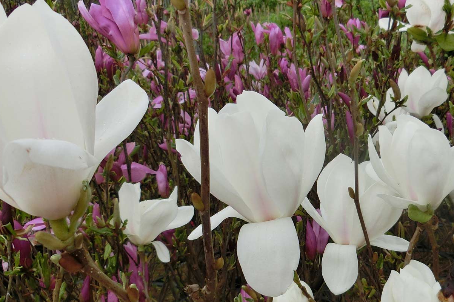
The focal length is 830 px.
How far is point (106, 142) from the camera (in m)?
0.614
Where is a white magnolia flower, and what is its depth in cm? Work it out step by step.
Pixel: (259, 182)
Edge pixels: (247, 90), (273, 295)
Size in the image = √((273 - 247)² + (295 - 90)²) = 207 px
Real size ≈ 16.4 cm
Depth = focal length · real size / size in the image = 830 · 16.4 / 207 = 65.8 cm
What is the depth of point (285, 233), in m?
0.653
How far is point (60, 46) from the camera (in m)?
0.581
